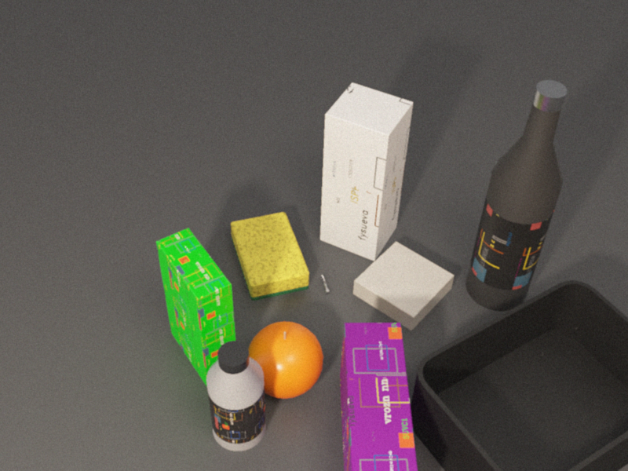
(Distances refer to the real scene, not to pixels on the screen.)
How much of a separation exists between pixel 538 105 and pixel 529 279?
0.806 ft

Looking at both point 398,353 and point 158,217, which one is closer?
point 398,353

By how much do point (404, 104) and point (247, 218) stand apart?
0.280 meters

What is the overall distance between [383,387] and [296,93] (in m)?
0.630

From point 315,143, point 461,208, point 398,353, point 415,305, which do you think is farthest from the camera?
point 315,143

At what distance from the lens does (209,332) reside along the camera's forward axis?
2.773ft

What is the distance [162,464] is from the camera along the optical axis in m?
0.848

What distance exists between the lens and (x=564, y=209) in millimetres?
1127

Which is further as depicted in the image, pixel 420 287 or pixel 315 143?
pixel 315 143

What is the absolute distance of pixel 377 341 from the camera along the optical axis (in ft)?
2.755

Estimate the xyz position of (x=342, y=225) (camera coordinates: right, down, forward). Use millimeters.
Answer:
(36, -12, 1036)

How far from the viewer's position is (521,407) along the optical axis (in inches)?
35.51

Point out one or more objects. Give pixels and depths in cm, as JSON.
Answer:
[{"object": "sponge", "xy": [269, 256], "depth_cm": 101.3}]

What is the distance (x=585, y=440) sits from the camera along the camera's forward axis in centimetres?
87.5

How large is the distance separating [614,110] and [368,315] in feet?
1.903

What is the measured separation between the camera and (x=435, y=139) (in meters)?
1.226

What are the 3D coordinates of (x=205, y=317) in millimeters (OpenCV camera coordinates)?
(-109, 82, 825)

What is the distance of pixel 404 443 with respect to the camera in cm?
75.9
